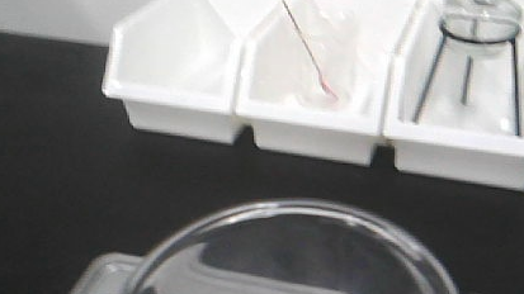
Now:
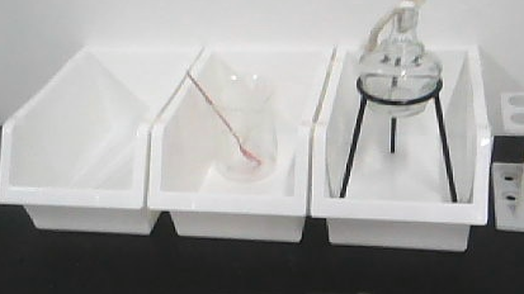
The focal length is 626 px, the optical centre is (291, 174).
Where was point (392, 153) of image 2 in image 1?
[463, 103]
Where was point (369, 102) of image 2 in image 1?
[449, 40]
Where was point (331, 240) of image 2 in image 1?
[399, 167]
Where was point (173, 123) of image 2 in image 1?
[265, 42]
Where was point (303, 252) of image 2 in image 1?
[372, 175]
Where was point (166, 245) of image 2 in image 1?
[245, 153]
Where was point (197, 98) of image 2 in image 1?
[287, 24]
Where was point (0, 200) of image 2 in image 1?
[105, 92]
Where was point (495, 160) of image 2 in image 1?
out of view
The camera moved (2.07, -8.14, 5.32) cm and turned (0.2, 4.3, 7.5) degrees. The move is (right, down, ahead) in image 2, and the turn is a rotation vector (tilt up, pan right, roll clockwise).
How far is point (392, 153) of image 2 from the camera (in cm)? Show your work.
Same point in image 1: (463, 103)
Lens distortion: small
Corrected for the turn = (463, 103) rotated by (-0.2, -4.3, -7.5) degrees = (403, 88)
Disparity in y = 88 - 153 = -65 px
Pixels from centre = 88 - 174 = -86 px
Depth = (focal length * move down - pixels from centre * move ahead) / disparity = (626 * (-8.14) - (-86) * 5.32) / (-65) = (-5095.64 - (-457.52)) / (-65) = -4638.12 / (-65) = 71.4 cm
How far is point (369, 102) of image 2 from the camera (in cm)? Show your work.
Same point in image 1: (449, 40)
Lens distortion: small
Corrected for the turn = (449, 40) rotated by (-0.2, -4.3, -7.5) degrees = (382, 28)
Disparity in y = 28 - 102 = -74 px
Pixels from centre = 28 - 174 = -146 px
Depth = (focal length * move down - pixels from centre * move ahead) / disparity = (626 * (-8.14) - (-146) * 5.32) / (-74) = (-5095.64 - (-776.72)) / (-74) = -4318.92 / (-74) = 58.4 cm
